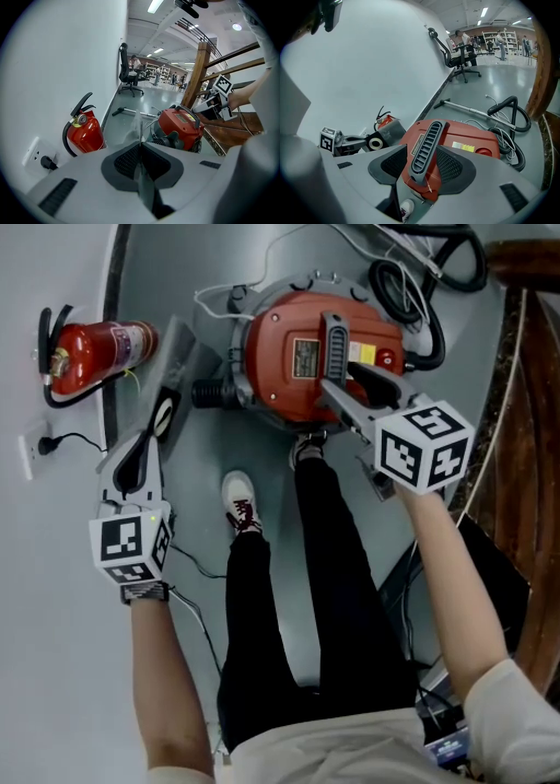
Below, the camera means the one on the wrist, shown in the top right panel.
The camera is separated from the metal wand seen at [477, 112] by 48.7cm.
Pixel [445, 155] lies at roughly 7.9cm from the camera.
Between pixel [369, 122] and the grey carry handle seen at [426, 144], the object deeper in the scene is pixel [369, 122].
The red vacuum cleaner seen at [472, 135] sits 11.4cm from the camera.
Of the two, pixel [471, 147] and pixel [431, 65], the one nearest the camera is pixel [471, 147].
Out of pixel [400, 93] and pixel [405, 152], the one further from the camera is pixel [400, 93].
